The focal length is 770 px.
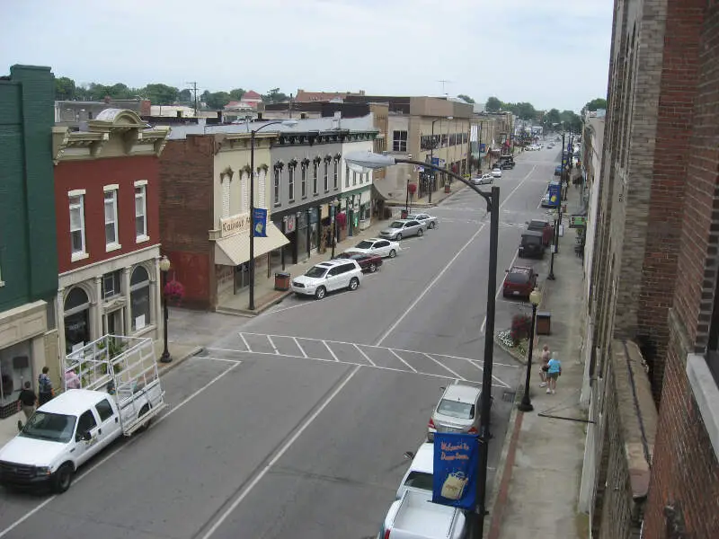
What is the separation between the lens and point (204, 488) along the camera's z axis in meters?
17.2

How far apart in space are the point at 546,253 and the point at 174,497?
126ft

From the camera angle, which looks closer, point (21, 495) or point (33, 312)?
point (21, 495)

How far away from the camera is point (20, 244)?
21.1 meters

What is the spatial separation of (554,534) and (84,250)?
16.5 meters

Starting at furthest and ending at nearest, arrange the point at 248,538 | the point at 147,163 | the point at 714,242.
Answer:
the point at 147,163
the point at 248,538
the point at 714,242

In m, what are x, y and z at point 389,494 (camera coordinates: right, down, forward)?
(0.68, 5.05, 17.23)

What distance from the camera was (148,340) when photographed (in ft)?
72.9

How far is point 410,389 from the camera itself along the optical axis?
24.4m

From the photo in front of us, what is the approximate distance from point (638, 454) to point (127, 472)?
42.8 ft

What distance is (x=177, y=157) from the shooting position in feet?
110

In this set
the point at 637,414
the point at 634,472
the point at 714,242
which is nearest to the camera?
the point at 714,242

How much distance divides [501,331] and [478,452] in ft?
69.0

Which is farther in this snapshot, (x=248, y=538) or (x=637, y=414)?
(x=248, y=538)

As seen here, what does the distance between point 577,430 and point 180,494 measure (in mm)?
10882

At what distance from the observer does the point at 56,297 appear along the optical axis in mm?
22734

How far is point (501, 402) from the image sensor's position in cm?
2375

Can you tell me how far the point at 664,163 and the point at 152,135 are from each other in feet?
64.3

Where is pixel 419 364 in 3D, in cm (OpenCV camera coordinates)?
(211, 335, 2711)

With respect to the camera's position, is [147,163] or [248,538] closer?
[248,538]

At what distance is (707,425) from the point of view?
4.42 m

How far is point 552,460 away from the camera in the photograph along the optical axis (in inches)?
754

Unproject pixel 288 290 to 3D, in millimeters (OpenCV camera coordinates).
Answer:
(-3502, 1035, 37625)
